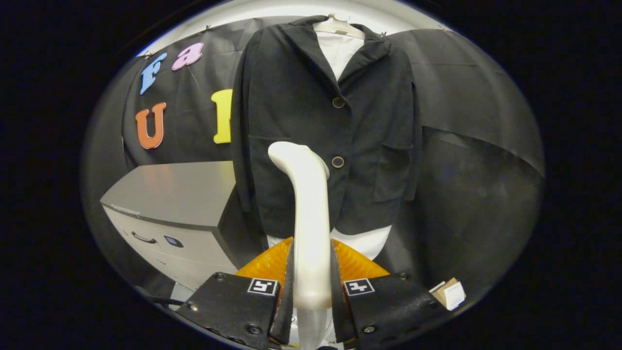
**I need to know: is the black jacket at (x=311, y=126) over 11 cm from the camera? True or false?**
true

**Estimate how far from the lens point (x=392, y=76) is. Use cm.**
Close to 23.8 cm.

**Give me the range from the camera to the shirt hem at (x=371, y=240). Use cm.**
Looks like 36.8 cm.

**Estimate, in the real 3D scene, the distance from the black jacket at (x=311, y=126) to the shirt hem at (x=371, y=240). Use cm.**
I'd say 35.1 cm.

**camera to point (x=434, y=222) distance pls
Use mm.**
Looks like 513 mm.

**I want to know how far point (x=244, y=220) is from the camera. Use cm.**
That's 33.9 cm.

